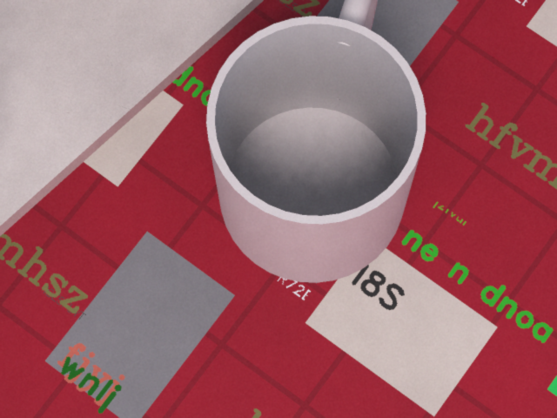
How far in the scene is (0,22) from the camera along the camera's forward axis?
0.608 metres

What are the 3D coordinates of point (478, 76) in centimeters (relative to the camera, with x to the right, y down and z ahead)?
(8.6, -5.7, 61.1)

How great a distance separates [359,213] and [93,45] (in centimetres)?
16.9

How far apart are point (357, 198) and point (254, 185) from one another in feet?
0.143

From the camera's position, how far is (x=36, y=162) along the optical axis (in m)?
0.591

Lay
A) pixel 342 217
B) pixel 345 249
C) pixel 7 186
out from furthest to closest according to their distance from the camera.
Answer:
1. pixel 7 186
2. pixel 345 249
3. pixel 342 217

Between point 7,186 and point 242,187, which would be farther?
point 7,186

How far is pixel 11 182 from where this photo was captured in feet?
1.932

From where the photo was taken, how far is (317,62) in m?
0.552

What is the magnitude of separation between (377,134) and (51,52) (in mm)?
143

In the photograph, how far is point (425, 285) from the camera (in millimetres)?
586

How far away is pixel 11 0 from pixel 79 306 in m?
0.137

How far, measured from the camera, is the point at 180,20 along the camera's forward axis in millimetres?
608

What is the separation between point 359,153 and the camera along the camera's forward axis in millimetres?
597

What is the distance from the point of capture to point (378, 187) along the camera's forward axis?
0.593 m

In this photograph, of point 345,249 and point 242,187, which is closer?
point 242,187

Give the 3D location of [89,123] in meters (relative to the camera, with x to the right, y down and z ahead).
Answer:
(-0.080, -0.036, 0.596)

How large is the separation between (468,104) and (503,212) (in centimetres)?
4.9

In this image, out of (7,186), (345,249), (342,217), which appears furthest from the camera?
(7,186)

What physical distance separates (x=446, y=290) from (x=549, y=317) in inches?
1.71

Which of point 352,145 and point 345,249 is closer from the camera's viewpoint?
point 345,249

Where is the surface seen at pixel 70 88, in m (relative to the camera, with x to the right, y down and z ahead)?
(-0.088, -0.051, 0.600)

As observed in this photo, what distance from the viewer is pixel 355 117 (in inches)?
23.63
